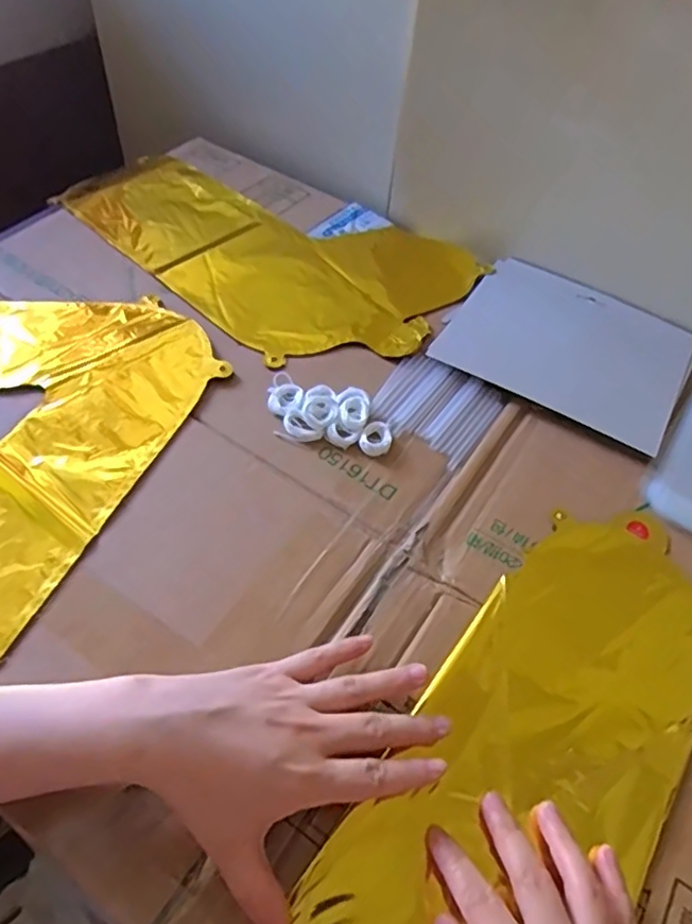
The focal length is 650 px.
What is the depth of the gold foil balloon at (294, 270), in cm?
61.4
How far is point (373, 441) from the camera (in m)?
0.471
